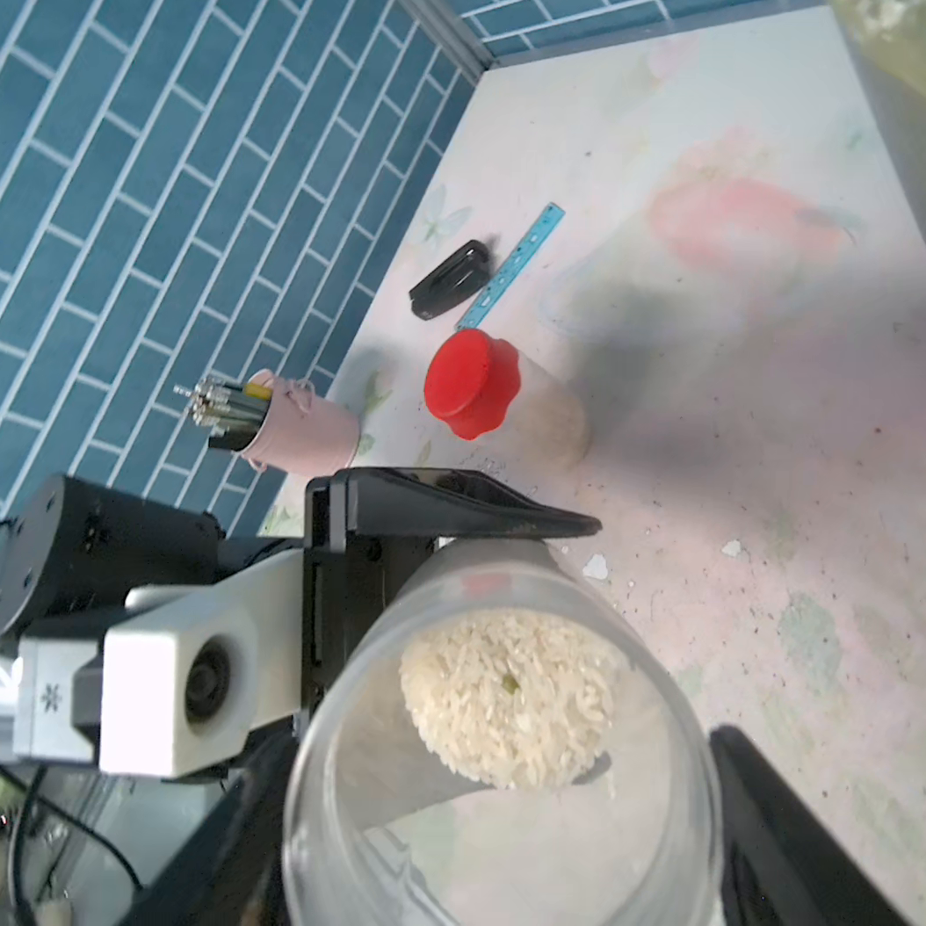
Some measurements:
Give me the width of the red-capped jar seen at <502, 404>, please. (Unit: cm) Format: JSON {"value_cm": 6.6}
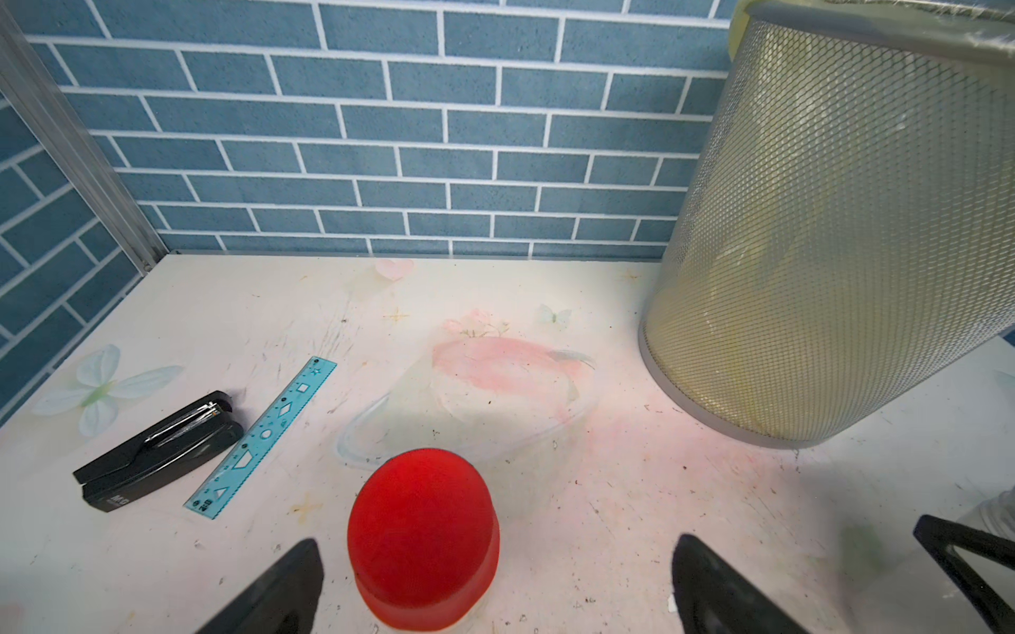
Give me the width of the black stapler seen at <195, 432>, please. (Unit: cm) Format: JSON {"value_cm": 4.5}
